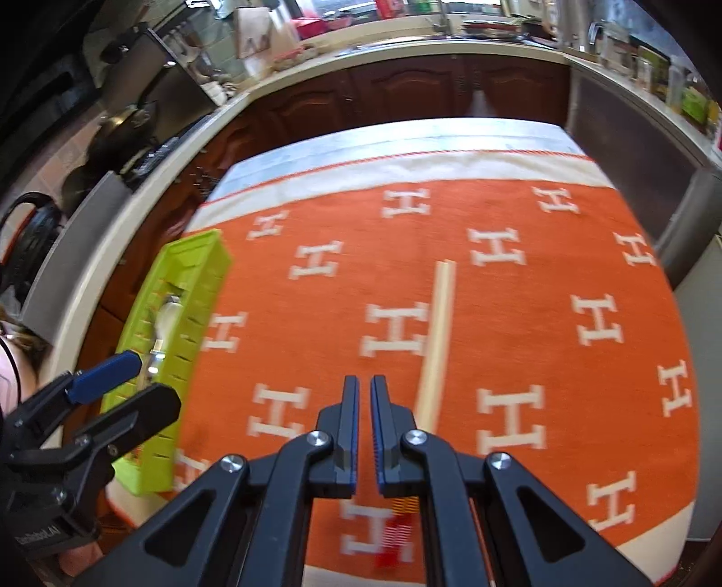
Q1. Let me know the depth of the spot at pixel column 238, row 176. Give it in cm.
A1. 46.0 centimetres

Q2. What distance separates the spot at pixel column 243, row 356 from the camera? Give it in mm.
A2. 237 millimetres

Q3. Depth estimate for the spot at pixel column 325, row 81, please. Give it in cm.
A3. 64.7 centimetres

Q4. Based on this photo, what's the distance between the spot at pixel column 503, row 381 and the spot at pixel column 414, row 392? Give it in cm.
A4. 6.4 centimetres

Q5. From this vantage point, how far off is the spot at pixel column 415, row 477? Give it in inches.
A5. 2.7 inches

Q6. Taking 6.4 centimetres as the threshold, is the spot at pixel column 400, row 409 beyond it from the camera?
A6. yes

